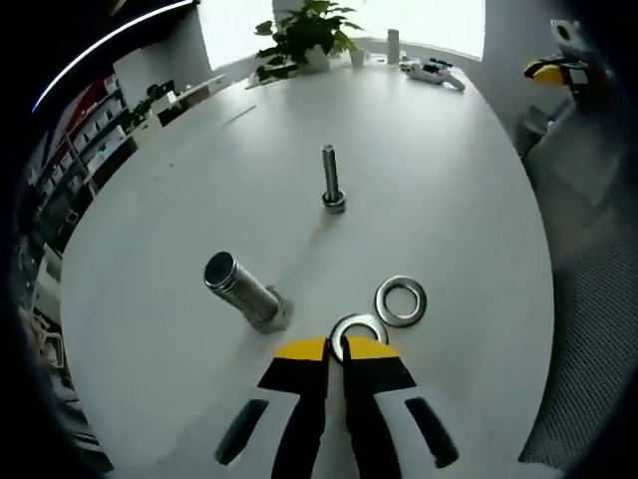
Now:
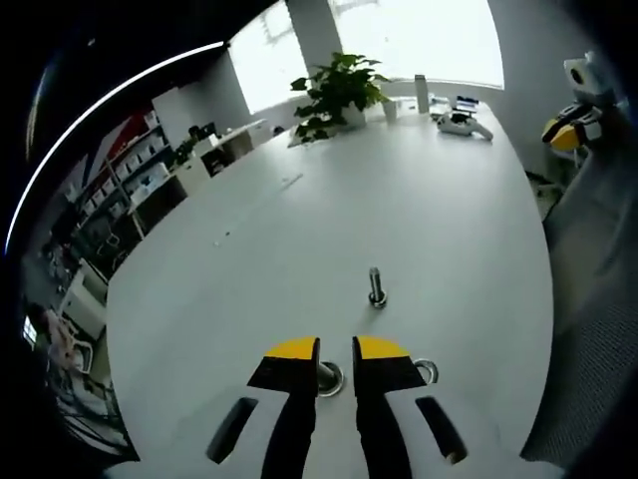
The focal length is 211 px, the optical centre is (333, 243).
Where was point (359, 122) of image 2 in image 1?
[323, 65]
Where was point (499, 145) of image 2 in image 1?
[471, 95]
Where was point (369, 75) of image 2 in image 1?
[340, 22]
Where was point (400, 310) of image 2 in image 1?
[363, 218]
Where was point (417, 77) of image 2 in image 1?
[390, 32]
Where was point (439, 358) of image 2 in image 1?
[423, 277]
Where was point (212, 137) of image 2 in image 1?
[170, 94]
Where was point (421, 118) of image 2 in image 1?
[390, 68]
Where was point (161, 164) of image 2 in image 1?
[118, 127]
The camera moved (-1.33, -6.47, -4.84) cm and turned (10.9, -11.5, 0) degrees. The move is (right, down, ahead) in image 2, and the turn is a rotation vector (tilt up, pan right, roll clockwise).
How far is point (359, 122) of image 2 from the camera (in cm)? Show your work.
In image 1: (323, 65)
Lens distortion: too large to triangulate
Depth by eye: about 79.4 cm
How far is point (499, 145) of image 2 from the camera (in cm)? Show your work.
In image 1: (471, 95)
Lens distortion: too large to triangulate
Depth by eye: about 46.9 cm
